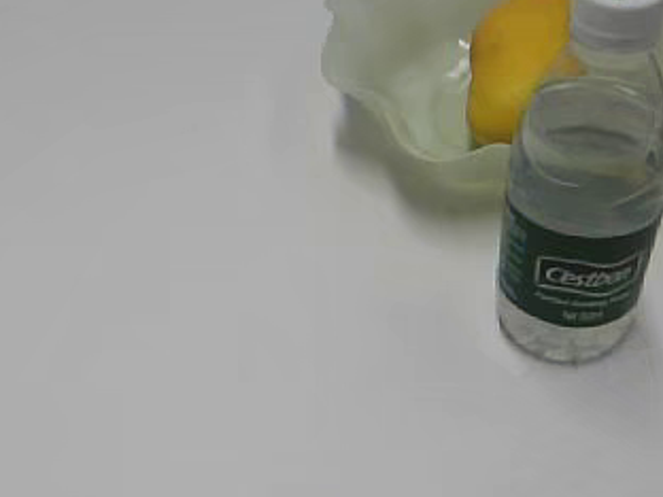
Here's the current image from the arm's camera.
| point (311, 315) z distance from camera | 0.48 m |
| how much farther point (219, 30) is than point (143, 321) | 0.17 m |
| range to point (436, 393) | 0.45 m |
| range to point (217, 368) | 0.46 m |
